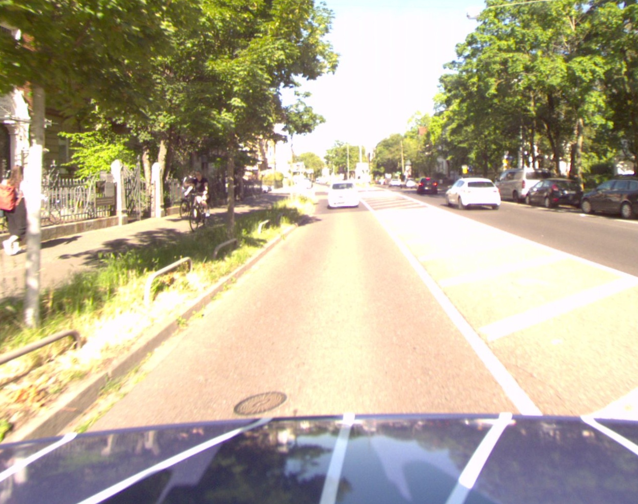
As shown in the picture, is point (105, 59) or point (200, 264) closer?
point (105, 59)

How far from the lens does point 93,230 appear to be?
1283 cm

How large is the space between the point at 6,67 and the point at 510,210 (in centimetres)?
2268

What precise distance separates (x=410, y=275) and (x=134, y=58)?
5.79 meters

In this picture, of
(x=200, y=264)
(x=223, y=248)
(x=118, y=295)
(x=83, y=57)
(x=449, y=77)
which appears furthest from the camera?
(x=449, y=77)

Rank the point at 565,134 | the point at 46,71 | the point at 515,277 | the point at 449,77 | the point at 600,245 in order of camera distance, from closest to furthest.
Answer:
the point at 46,71 < the point at 515,277 < the point at 600,245 < the point at 449,77 < the point at 565,134

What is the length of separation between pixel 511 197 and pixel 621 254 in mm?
17688

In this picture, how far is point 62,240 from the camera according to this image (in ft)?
37.9

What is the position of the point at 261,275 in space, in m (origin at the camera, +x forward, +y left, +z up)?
(8.72, 1.01, -0.39)

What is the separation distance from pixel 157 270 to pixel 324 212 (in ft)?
53.7

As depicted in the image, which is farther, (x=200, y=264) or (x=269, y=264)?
(x=269, y=264)

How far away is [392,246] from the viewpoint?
11741mm

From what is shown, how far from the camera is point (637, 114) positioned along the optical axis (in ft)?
88.3

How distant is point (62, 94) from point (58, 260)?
5.91 m

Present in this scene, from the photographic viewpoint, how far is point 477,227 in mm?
15382

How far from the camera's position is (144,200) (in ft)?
60.5

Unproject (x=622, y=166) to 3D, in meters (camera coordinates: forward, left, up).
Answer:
(57.69, -40.34, 11.16)

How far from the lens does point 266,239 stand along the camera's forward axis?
1233 cm

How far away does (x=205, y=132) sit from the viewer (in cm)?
918

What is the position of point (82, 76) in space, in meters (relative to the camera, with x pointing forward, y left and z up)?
(4.54, 2.33, 1.74)

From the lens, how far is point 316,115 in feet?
73.1

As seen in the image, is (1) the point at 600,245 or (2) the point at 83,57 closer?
(2) the point at 83,57

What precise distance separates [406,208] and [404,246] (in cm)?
1302
